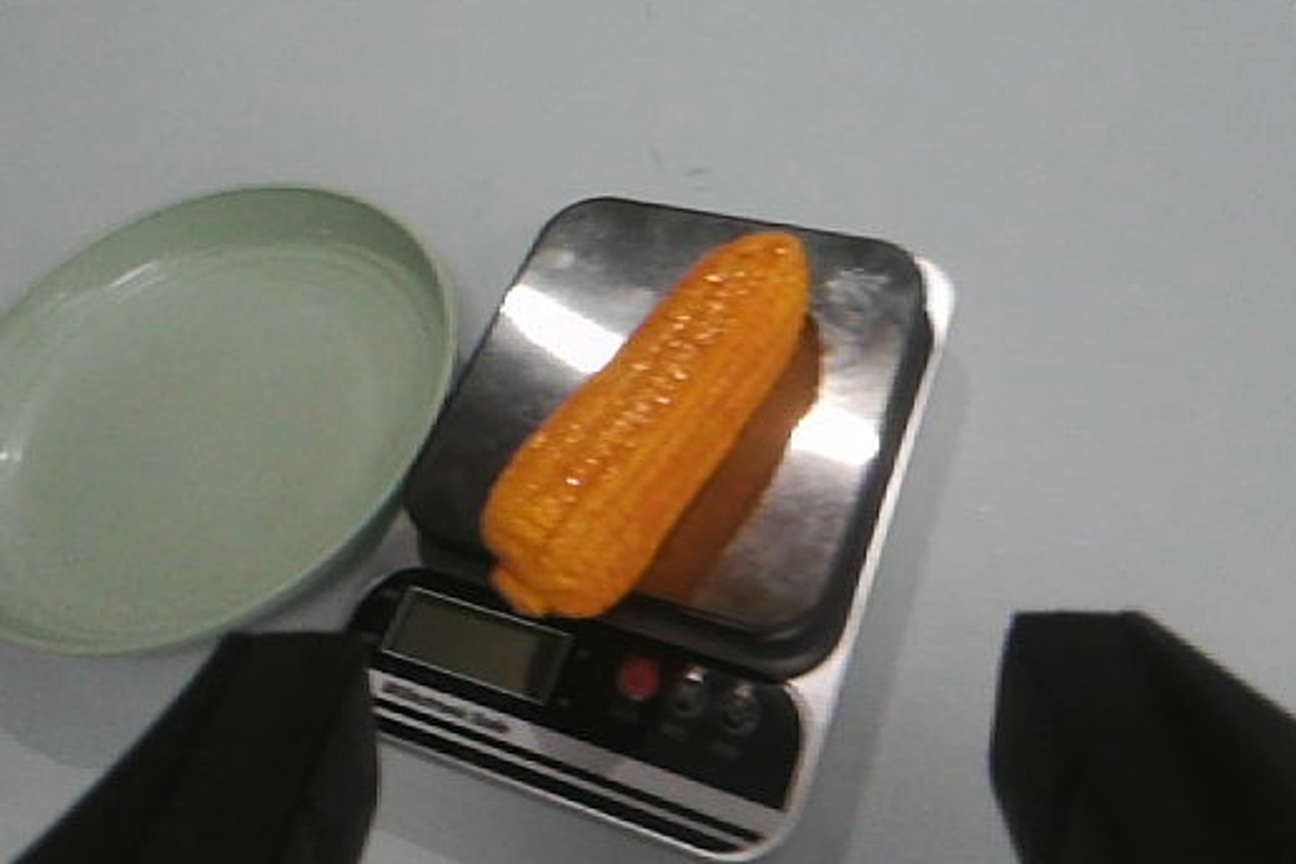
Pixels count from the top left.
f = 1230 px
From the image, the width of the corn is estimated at 44 mm.
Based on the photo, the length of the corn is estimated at 133 mm.
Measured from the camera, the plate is 456 mm away.
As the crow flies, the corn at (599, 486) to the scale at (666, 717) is 68 mm.
